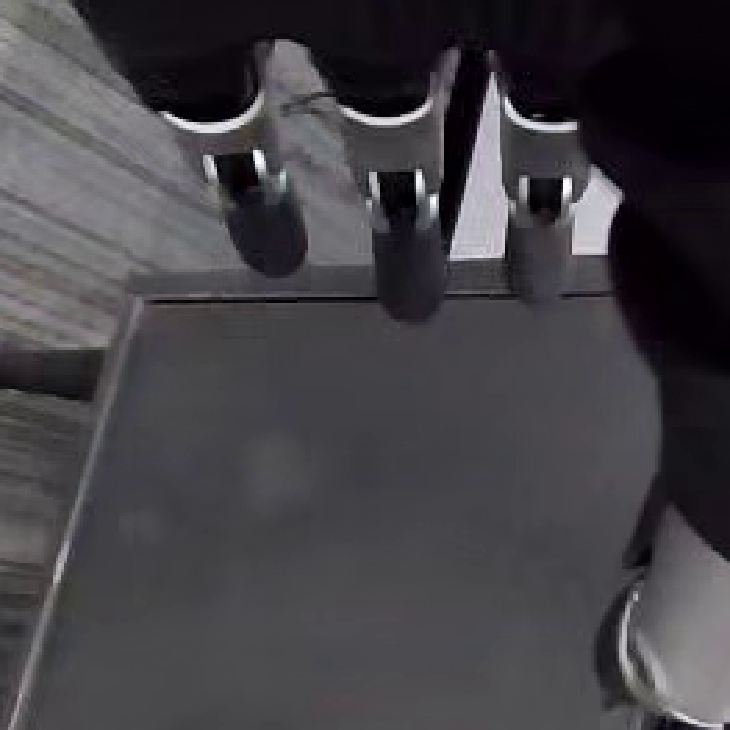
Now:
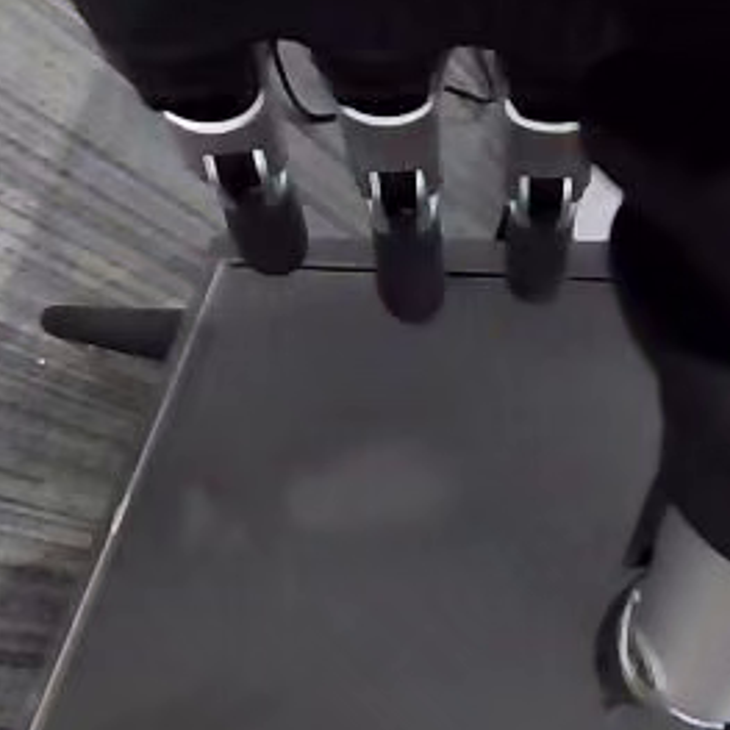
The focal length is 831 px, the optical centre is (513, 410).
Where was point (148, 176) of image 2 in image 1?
[55, 212]
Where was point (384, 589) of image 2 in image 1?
[338, 603]
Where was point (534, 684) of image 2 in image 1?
[490, 676]
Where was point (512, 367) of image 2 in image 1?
[440, 378]
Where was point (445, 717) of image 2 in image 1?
[409, 718]
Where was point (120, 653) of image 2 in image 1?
[80, 695]
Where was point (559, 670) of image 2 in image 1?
[512, 660]
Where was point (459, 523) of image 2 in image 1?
[404, 532]
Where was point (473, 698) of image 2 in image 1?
[433, 696]
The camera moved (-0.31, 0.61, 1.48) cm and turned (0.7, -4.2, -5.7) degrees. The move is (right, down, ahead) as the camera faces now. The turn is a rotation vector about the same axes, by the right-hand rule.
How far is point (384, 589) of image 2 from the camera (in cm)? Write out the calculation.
Match in image 1: (338, 603)
Lens distortion: small
Without the rotation = (338, 603) rotated by (-0.7, 4.2, 5.7) degrees = (382, 596)
Parallax in y = 596 - 589 = 7 px, too small to triangulate
Estimated depth ≈ 31.9 cm
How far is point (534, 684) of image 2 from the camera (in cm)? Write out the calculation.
Match in image 1: (490, 676)
Lens distortion: small
Without the rotation = (490, 676) rotated by (-0.7, 4.2, 5.7) degrees = (524, 687)
Parallax in x = 524 - 534 = -10 px
Pixels from centre = 524 - 513 = 11 px
Depth = (focal length * move right - pixels from centre * move ahead) / parallax = (831 * (-0.31) - 11 * 1.48) / (-10) = (-257.61 - 16.28) / (-10) = -273.89 / (-10) = 27.4 cm
